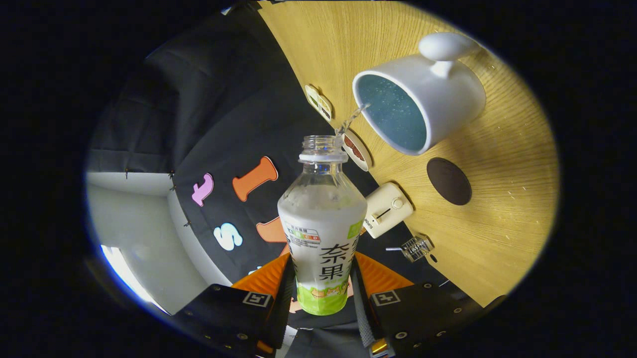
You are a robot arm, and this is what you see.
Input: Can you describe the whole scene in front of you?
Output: My gripper with orange-and-black fingers is holding a labelled plastic bottle, and liquid is streaming between its mouth and a white mug with a teal inside. The mug is by a light wooden surface, along with a dark round coaster and a small cream toaster-like item. Black cloth and some colourful letter shapes are on the other side.
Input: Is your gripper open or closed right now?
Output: It is closed around a bottle.
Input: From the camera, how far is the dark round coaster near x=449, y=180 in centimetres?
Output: ~19.5 cm.
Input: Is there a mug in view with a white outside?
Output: Yes, there is.
